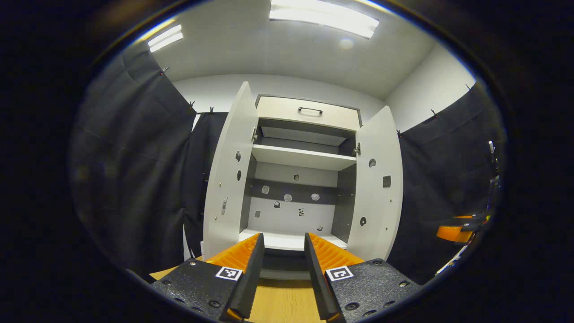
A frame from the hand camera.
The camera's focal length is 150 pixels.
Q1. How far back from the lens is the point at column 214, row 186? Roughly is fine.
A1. Close to 12in.

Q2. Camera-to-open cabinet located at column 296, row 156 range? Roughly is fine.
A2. Looks like 26in.

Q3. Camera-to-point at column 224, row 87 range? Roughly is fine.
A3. Approximately 69in.

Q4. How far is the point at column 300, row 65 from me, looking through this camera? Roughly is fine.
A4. Maybe 64in.

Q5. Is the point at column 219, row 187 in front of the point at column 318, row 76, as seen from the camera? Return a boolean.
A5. true

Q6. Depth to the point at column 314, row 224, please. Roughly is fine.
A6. Looks like 32in.

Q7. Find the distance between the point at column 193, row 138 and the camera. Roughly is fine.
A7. Close to 43in.

